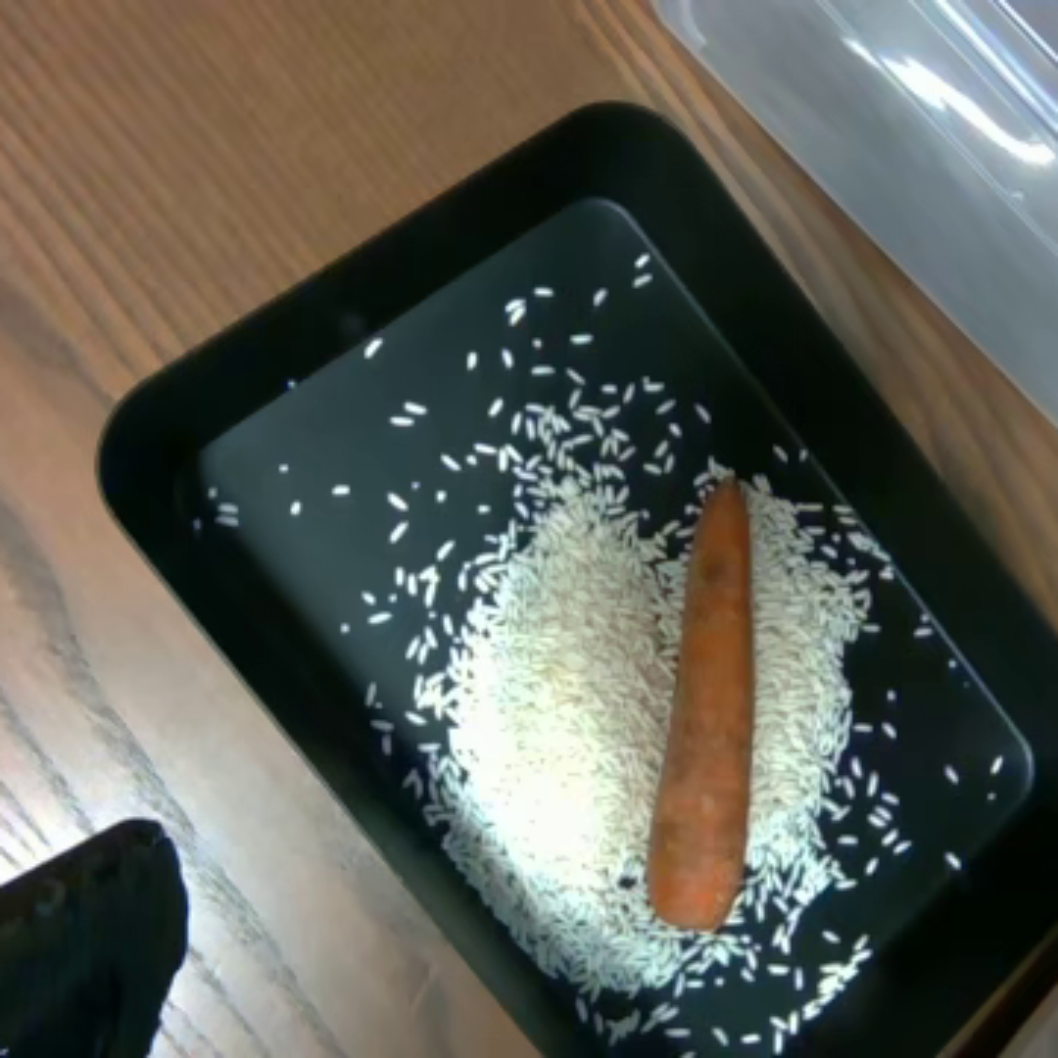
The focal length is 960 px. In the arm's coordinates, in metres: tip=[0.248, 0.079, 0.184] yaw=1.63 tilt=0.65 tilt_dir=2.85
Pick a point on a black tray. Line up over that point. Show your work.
Black tray: at (603, 195)
Going straight down, the gripper lands at: (457, 736)
Offset right in the picture ≈ 0.039 m
Offset up in the picture ≈ 0.169 m
Picture right, in the arm's axes = (cos(yaw), sin(yaw)) = (cos(1.63), sin(1.63)) = (-0.059, 0.998)
Picture up, in the arm's axes = (-sin(yaw), cos(yaw)) = (-0.998, -0.059)
Move = offset right × picture right + offset up × picture up = 0.039 × (-0.059, 0.998) + 0.169 × (-0.998, -0.059) = (-0.171, 0.029) m
Target = tip + move = (0.248, 0.079) + (-0.171, 0.029) = (0.077, 0.108) m
Length of the move = √((-0.171)² + 0.029²) = 0.173 m
Lined up before moving (within 0.02 m)? 0.173 ≥ 0.02, so no
